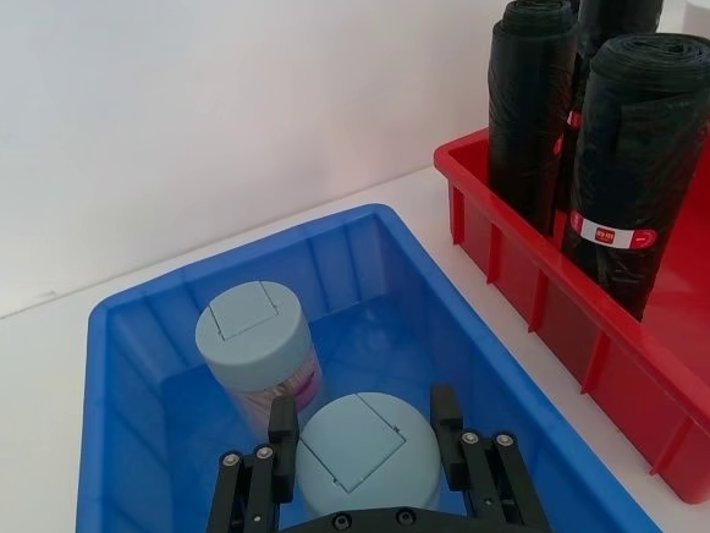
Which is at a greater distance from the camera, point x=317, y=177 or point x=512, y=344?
point x=317, y=177
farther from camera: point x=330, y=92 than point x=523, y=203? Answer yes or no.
yes
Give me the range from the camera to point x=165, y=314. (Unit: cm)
26.7
